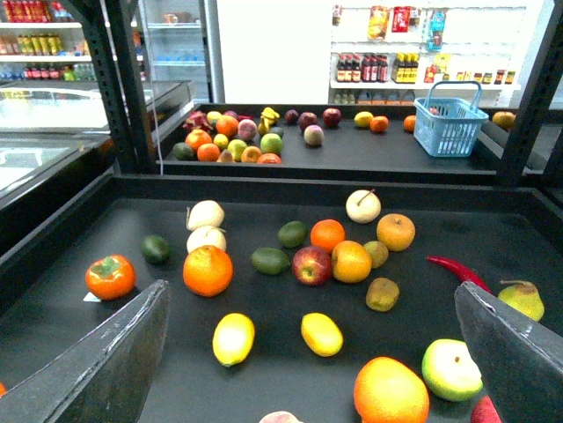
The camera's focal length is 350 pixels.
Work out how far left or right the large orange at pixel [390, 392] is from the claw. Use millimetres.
That's 128 mm to the right.
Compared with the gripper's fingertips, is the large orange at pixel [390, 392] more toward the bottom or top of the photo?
The large orange at pixel [390, 392] is nearer the bottom of the photo than the gripper's fingertips.
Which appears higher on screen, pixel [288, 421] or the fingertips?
In the picture, the fingertips appear higher than pixel [288, 421].
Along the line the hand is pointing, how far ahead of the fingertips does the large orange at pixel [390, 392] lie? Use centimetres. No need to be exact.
19 cm along the approach axis.
